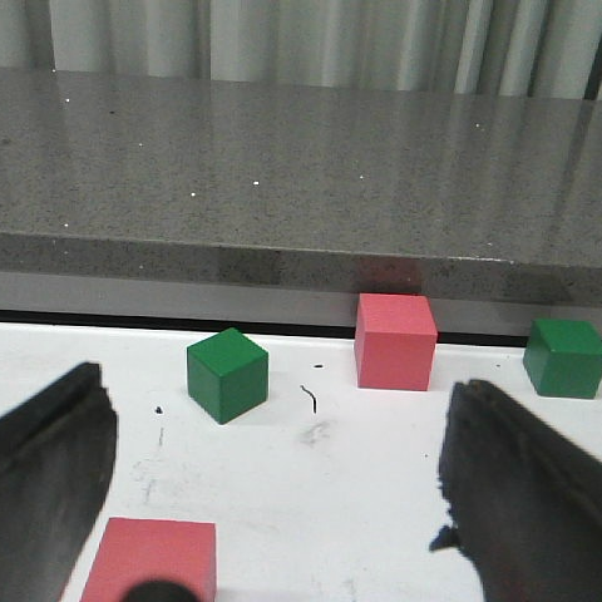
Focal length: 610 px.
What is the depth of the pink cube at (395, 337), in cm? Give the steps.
Real size ≈ 8.0 cm
Edge pixels: (394, 387), (397, 295)
Size in the image = √((397 - 394)² + (387 - 295)²) = 92 px
Distance = focal length · real size / size in the image = 610 · 8.0 / 92 = 53.0 cm
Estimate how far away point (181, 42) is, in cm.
109.0
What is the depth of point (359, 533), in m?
0.404
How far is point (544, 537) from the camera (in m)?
0.083
